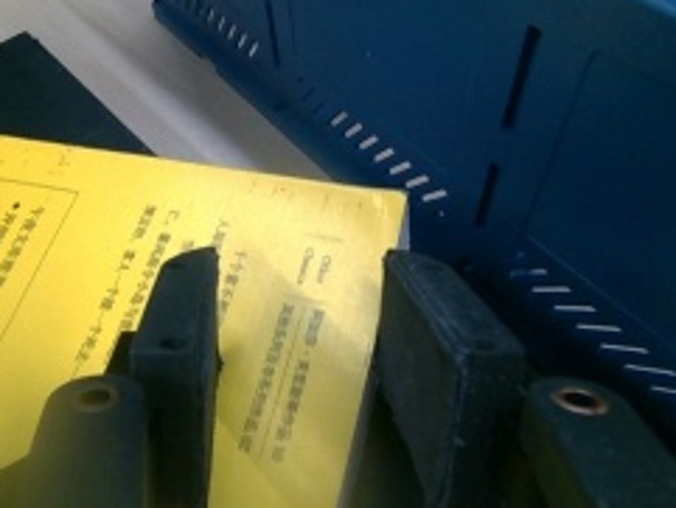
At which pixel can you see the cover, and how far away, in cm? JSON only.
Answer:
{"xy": [4, 349], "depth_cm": 9.4}

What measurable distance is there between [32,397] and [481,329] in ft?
0.220

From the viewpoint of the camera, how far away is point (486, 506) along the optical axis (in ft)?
0.248

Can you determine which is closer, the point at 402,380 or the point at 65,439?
the point at 65,439

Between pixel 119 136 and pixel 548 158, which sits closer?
pixel 548 158

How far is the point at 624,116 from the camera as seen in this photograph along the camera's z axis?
0.105 meters

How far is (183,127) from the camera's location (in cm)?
21.2

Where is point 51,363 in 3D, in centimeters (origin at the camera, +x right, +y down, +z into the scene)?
(-4.6, 1.8, 9.2)

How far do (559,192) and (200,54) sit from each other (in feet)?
0.499

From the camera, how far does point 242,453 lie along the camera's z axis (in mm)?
83

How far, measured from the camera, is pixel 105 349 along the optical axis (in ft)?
0.305

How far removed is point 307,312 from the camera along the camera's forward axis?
0.311 feet

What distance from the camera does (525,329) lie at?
0.531ft

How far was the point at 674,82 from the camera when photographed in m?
0.095

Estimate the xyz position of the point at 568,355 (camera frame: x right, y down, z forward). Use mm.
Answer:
(55, 25, 157)

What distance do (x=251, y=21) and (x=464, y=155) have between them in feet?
0.284

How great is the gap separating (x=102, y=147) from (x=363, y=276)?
3.79 inches

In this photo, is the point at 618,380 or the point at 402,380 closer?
the point at 402,380
